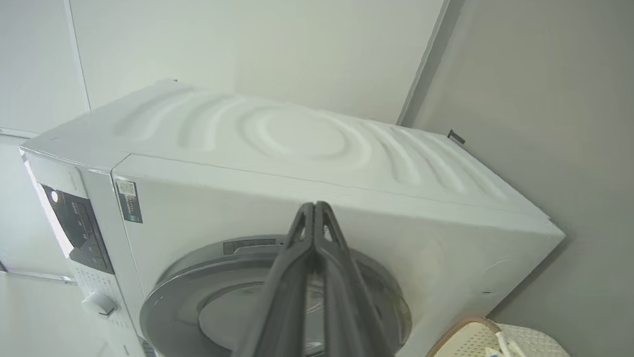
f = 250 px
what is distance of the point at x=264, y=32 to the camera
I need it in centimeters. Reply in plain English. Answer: The camera depth at the point at x=264, y=32 is 79.6cm.
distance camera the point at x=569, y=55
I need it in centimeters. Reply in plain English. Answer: From where the picture was taken, the point at x=569, y=55 is about 46.9cm away.
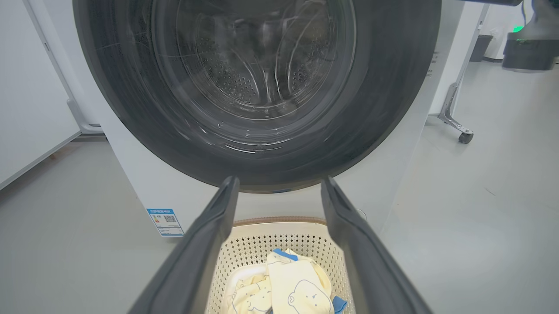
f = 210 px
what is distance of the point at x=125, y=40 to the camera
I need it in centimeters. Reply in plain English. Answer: The camera depth at the point at x=125, y=40 is 29.4cm.
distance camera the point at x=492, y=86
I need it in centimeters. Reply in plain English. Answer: From where the picture was taken, the point at x=492, y=86 is about 168.7cm away.
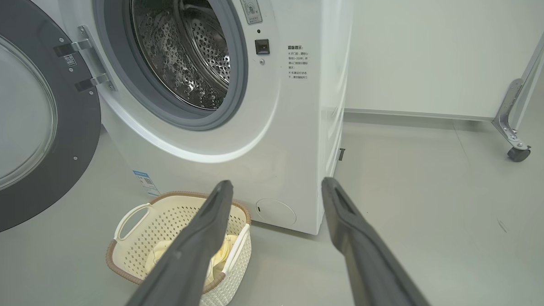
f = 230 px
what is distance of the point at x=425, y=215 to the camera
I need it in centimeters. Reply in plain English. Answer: The camera depth at the point at x=425, y=215 is 61.4cm.
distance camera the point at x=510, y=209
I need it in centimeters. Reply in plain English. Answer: From where the picture was taken, the point at x=510, y=209 is about 59.0cm away.
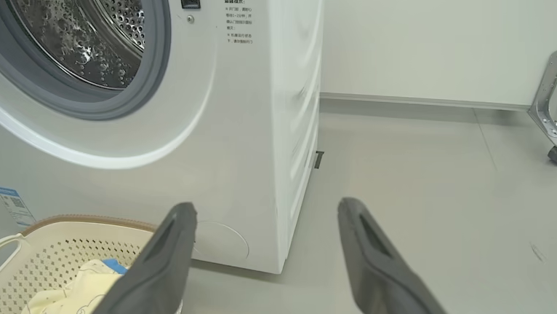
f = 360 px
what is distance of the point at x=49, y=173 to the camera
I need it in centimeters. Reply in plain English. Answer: The camera depth at the point at x=49, y=173 is 61.1cm.
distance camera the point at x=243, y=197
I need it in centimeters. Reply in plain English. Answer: From where the picture was taken, the point at x=243, y=197 is about 53.6cm away.
